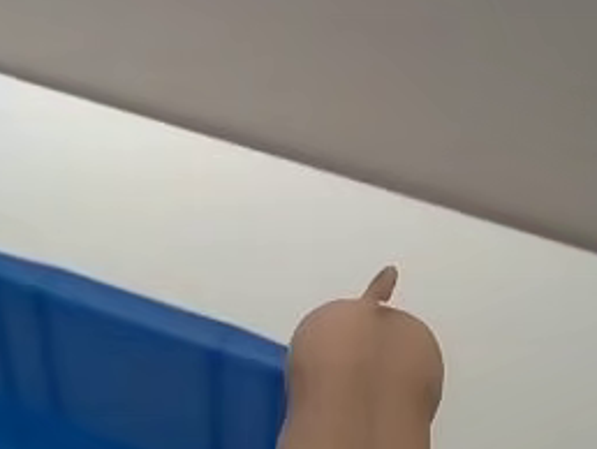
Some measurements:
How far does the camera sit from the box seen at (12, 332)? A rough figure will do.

around 353 mm

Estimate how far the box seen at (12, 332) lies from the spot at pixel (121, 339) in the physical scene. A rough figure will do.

around 52 mm

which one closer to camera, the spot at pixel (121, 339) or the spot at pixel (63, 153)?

the spot at pixel (121, 339)

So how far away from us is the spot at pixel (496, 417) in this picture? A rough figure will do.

around 391 mm

